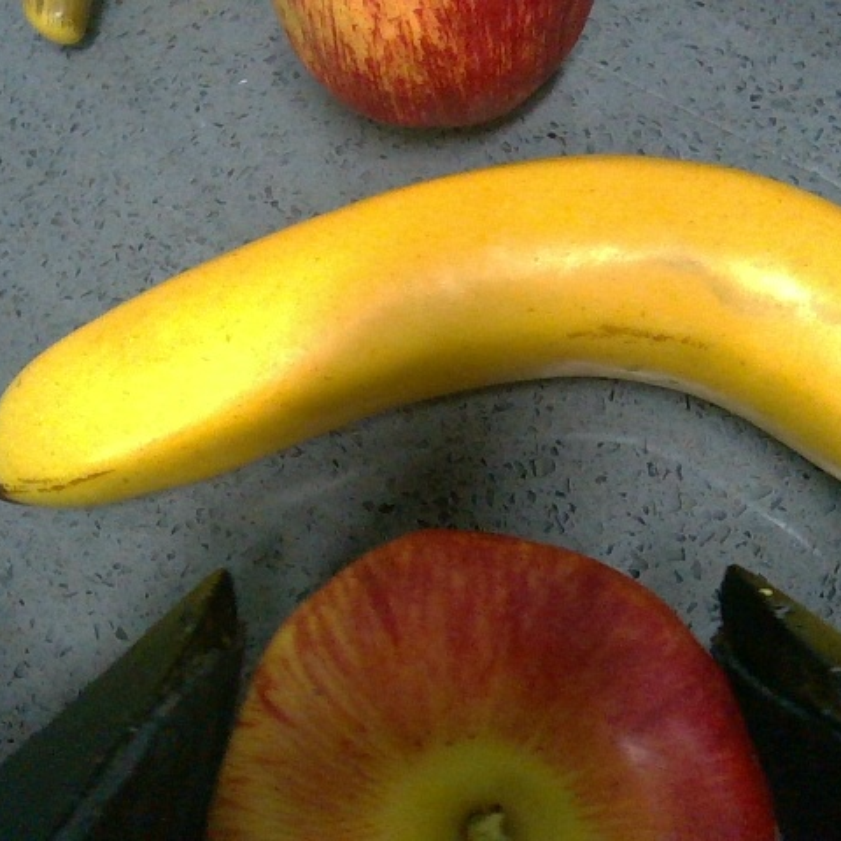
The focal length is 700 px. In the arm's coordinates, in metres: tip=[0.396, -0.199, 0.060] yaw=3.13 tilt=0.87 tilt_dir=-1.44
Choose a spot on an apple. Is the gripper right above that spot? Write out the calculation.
Apple: pixel (491, 701)
Going straight down, the gripper lands at: (473, 557)
Offset right in the picture ≈ 0.002 m
Offset up in the picture ≈ -0.019 m
Picture right, in the arm's axes = (cos(yaw), sin(yaw)) = (cos(3.13), sin(3.13)) = (-1.000, 0.012)
Picture up, in the arm's axes = (-sin(yaw), cos(yaw)) = (-0.012, -1.000)
Move = offset right * picture right + offset up * picture up = 0.002 * (-1.000, 0.012) + (-0.019) * (-0.012, -1.000) = (-0.002, 0.019) m
Goal = tip + move = (0.396, -0.199) + (-0.002, 0.019) = (0.394, -0.180) m
Length of the move = sqrt((-0.002)^2 + 0.019^2) = 0.019 m
Lined up (within 0.02 m)? 0.019 < 0.02, so yes
